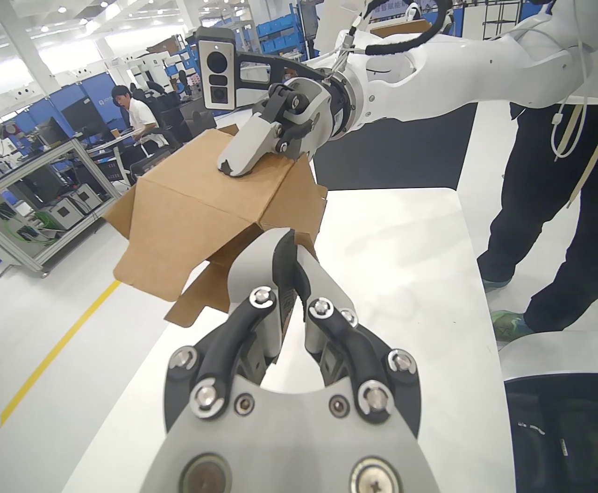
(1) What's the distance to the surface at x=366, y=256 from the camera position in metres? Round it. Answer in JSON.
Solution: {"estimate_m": 0.5}
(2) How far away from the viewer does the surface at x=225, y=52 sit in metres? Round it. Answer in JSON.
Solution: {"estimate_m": 0.2}
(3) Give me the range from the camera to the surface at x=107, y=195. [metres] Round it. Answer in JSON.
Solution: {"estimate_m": 2.6}
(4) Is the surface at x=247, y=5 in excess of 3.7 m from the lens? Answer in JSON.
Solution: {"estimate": true}
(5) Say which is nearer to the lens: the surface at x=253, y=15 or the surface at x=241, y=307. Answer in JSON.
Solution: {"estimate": "surface at x=241, y=307"}
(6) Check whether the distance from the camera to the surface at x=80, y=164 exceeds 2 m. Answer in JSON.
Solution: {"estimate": true}
